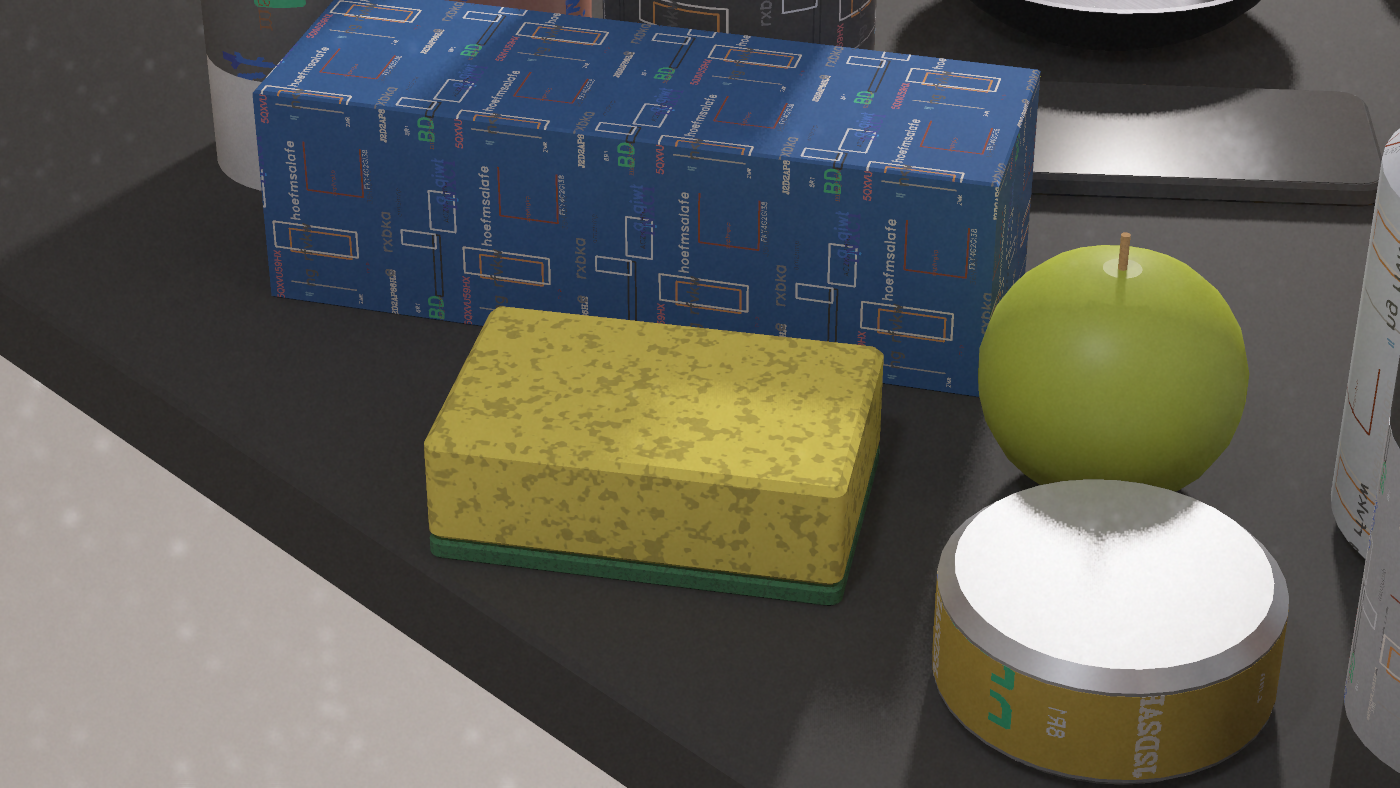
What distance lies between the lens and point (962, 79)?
0.821 metres

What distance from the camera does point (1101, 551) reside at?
0.685 meters

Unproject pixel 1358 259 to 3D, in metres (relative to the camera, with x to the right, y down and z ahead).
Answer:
(0.206, -0.042, 0.874)

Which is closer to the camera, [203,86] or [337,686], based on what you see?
[203,86]

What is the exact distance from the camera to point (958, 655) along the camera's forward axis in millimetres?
670

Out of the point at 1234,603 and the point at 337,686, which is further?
the point at 337,686

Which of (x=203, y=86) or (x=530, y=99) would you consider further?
(x=203, y=86)

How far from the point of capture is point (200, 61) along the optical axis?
988mm

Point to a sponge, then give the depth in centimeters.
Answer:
(657, 454), 71.7 centimeters

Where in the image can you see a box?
[647,179]

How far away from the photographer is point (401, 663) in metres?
1.957

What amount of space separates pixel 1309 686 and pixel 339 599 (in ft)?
4.550

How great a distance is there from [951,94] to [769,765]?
0.233 meters

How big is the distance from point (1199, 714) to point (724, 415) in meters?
0.152

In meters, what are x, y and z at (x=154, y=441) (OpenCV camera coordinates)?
(-0.161, 0.014, 0.823)

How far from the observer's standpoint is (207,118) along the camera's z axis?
3.122 ft

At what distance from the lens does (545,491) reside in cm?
72.1

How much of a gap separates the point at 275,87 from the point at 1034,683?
0.996 ft

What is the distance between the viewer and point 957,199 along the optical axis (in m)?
0.773
